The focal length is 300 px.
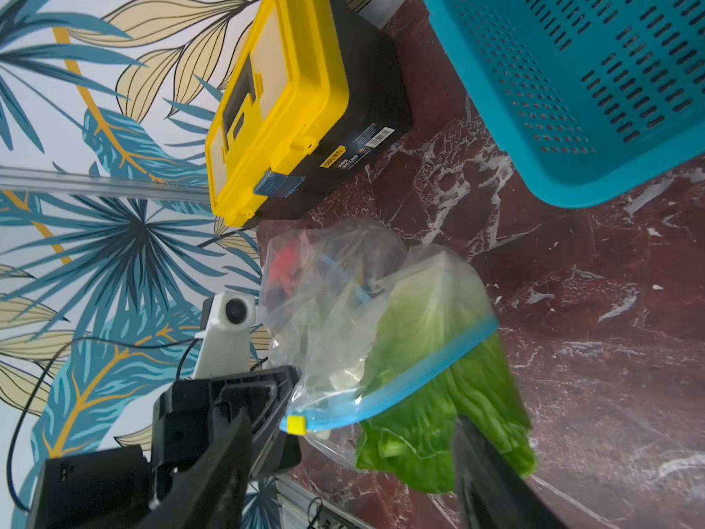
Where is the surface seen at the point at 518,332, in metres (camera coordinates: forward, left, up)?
(0.317, -0.175, -0.066)

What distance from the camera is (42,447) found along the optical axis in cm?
55.3

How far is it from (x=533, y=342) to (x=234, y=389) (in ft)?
0.937

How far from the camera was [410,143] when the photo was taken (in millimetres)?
411

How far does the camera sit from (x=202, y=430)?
0.691ft

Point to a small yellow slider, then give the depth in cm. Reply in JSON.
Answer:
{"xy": [297, 424], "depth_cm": 18.0}

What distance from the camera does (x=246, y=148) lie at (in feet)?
1.320

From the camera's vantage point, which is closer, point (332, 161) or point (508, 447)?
point (508, 447)

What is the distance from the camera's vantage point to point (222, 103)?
466mm

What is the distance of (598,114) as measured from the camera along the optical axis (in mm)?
255

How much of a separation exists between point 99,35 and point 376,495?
0.773 meters

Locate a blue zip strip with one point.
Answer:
[413,389]

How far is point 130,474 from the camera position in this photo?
22.1 centimetres

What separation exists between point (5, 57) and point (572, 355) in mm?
787

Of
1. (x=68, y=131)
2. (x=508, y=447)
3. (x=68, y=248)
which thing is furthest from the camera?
(x=68, y=248)

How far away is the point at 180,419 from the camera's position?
0.673 ft

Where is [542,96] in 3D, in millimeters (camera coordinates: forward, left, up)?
(251, -160, 132)

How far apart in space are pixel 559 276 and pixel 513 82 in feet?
0.553

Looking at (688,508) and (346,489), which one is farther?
(346,489)
